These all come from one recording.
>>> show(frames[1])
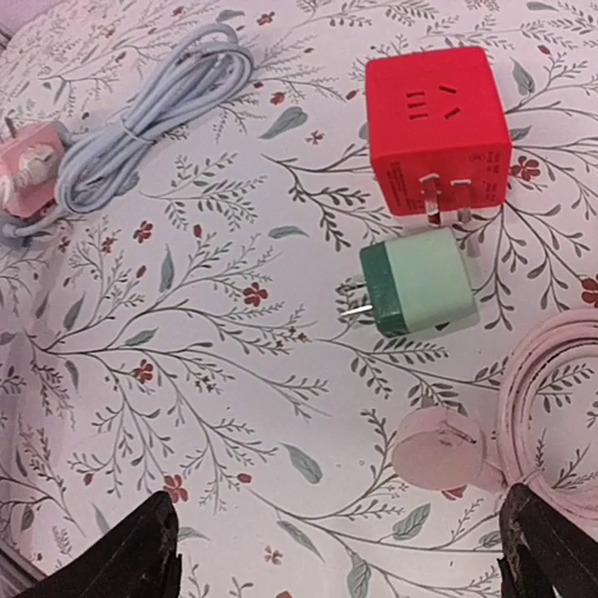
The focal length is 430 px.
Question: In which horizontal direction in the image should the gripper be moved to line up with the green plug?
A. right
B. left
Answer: A

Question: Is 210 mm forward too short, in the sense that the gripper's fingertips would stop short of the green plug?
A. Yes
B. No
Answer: B

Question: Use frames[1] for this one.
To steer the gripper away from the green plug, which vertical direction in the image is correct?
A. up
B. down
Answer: B

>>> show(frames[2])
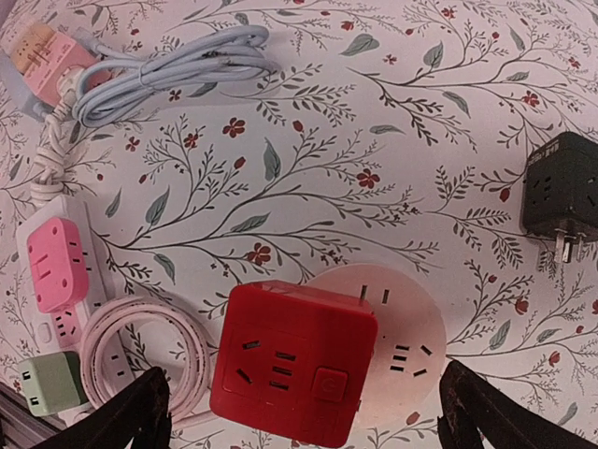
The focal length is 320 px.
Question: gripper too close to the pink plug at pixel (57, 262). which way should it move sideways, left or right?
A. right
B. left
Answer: A

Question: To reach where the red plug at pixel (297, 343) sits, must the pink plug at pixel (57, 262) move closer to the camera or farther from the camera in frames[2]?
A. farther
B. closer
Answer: B

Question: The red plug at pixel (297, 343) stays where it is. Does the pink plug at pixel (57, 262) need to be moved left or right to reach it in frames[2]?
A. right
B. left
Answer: A

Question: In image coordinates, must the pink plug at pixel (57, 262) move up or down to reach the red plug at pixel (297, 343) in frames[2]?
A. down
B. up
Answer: A

